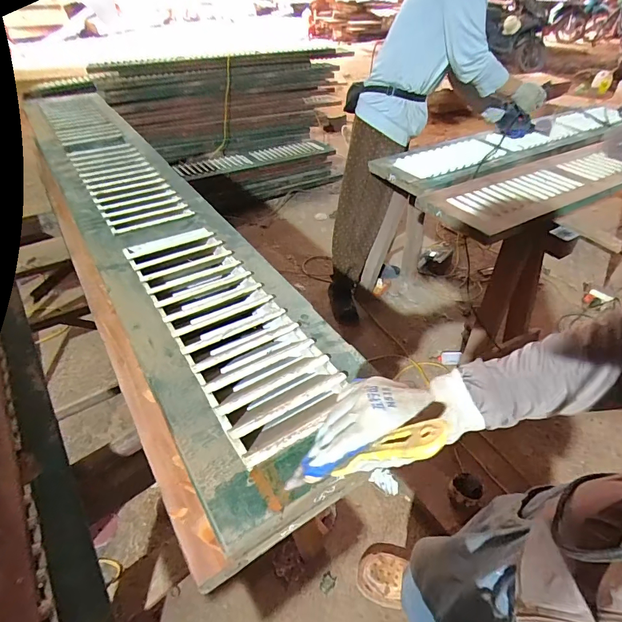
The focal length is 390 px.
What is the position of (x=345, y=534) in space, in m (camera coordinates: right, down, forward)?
(0.103, 0.677, 1.184)

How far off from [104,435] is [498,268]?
59.98 inches

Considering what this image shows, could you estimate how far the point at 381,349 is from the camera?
1.737 m

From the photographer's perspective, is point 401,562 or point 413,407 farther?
point 401,562

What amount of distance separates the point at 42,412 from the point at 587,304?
2.248 m

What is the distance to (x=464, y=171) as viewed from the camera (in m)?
1.416

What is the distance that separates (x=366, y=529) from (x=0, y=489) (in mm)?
980

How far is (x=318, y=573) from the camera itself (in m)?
1.125

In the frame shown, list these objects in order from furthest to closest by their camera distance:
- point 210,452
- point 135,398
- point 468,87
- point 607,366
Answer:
point 468,87, point 135,398, point 210,452, point 607,366

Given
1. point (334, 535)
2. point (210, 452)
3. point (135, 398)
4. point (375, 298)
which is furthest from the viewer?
point (375, 298)

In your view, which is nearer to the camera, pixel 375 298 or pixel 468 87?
pixel 468 87

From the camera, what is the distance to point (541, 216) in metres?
1.171

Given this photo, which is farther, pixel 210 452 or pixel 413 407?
pixel 210 452

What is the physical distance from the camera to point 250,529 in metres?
0.401

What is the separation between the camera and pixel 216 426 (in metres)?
0.491

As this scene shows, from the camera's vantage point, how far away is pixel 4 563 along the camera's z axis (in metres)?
0.473

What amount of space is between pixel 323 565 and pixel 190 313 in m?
0.917

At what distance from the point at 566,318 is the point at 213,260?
1849 mm

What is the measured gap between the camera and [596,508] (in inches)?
13.62

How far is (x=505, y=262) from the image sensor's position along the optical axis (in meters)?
1.295

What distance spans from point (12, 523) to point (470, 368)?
620 mm

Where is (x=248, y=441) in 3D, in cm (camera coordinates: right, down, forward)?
(-7.7, 16.0, 47.9)

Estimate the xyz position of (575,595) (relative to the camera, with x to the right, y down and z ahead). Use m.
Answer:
(0.207, 0.223, 0.307)
